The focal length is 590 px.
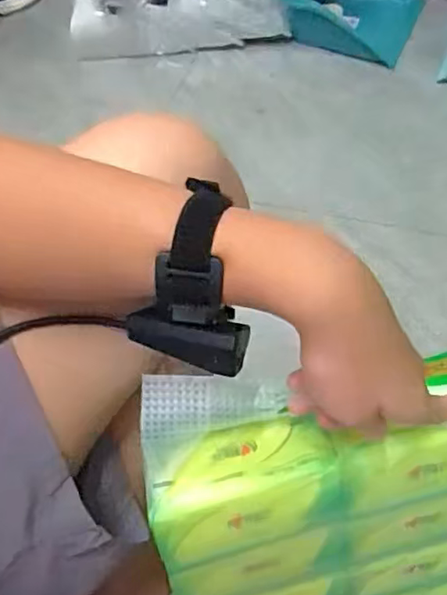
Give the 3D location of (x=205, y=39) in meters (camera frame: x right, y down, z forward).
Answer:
(-0.031, -0.516, 1.224)

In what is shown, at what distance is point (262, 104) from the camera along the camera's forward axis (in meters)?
1.15

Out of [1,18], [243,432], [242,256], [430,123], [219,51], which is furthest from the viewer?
[1,18]

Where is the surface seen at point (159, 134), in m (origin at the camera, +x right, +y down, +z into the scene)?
(-0.041, -0.107, 0.402)

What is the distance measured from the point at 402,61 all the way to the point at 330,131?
238 millimetres

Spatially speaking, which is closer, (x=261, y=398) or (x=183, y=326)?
(x=183, y=326)

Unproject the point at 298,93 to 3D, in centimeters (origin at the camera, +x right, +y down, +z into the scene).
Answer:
(14.6, -38.7, 113.9)

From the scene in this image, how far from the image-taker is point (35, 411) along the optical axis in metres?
0.39

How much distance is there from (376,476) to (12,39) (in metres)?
1.33

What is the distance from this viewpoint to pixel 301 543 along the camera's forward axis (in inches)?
16.17

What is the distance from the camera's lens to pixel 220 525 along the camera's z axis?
388 millimetres

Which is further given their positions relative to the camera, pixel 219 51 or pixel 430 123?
pixel 219 51

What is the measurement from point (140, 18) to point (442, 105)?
0.60 metres

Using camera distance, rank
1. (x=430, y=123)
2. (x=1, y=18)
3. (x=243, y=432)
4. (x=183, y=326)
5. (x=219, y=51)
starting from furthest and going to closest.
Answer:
(x=1, y=18) > (x=219, y=51) > (x=430, y=123) > (x=243, y=432) > (x=183, y=326)

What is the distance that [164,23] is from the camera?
119.8 centimetres

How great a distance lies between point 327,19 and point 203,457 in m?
1.04

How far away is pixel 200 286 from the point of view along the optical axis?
314 millimetres

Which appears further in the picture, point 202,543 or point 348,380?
point 202,543

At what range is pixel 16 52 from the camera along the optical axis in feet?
4.52

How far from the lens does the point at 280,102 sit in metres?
1.14

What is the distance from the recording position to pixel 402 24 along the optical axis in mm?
1231

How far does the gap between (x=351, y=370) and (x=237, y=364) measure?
0.237ft

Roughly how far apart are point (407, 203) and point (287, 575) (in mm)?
696
